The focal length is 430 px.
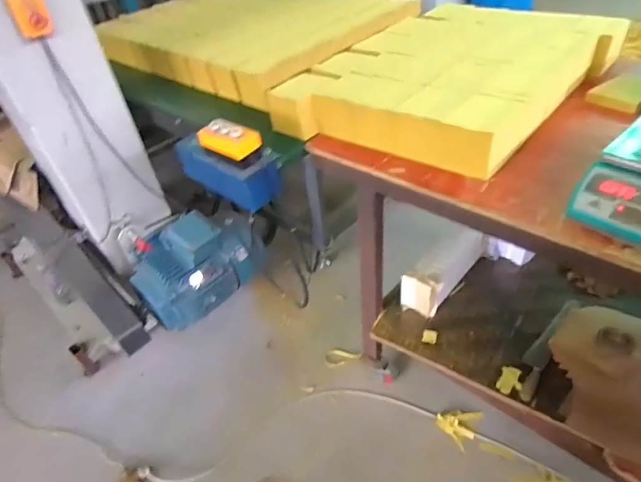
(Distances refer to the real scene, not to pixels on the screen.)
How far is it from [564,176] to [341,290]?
1.054 m

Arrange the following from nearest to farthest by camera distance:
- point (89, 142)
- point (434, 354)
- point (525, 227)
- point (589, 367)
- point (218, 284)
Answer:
point (525, 227) < point (589, 367) < point (434, 354) < point (89, 142) < point (218, 284)

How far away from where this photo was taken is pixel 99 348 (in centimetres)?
157.8

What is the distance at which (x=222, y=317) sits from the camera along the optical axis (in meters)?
1.634

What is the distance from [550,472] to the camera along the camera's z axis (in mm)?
1268

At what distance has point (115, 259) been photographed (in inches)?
60.06

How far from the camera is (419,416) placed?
1.352m

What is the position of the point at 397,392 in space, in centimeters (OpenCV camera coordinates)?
(27.1, 53.6, 150.6)

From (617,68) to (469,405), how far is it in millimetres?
1114

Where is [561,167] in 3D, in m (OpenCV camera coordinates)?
(0.490, -0.148, 0.896)

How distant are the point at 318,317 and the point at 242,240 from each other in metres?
0.460

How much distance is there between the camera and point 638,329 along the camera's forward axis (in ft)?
3.396

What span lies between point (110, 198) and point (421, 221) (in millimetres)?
1033

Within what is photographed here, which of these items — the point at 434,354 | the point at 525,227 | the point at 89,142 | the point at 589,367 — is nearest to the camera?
the point at 525,227

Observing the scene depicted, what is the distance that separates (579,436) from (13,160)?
1.815 metres

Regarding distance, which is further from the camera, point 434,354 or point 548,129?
point 434,354

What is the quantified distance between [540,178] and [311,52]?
32.39 inches

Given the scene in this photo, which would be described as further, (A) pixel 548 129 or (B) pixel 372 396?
(B) pixel 372 396

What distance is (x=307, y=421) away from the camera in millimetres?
1323

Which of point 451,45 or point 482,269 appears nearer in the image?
point 451,45

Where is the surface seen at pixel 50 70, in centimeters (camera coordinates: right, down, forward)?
(-78.7, -49.5, 123.2)

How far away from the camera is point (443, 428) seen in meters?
1.328

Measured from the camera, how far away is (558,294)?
1341 mm
